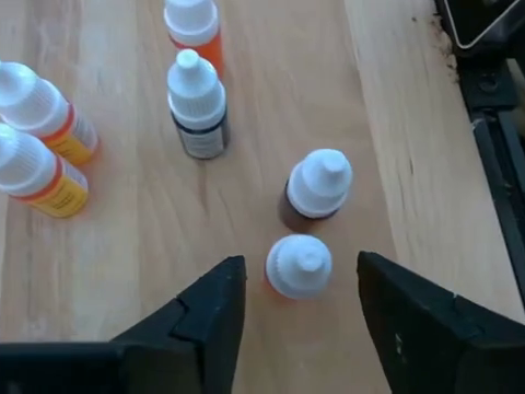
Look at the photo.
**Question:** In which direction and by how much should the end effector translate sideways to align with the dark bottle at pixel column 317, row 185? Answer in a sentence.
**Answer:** The left-right offset of the dark bottle at pixel column 317, row 185 with respect to the end effector is 4 millimeters to the right.

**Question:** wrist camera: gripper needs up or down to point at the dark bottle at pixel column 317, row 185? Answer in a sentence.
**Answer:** To point right at the dark bottle at pixel column 317, row 185, the image-frame shift for the gripper is up.

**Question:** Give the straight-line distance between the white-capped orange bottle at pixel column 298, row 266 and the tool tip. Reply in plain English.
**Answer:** Distance from the fingertips to the white-capped orange bottle at pixel column 298, row 266: 2 millimeters.

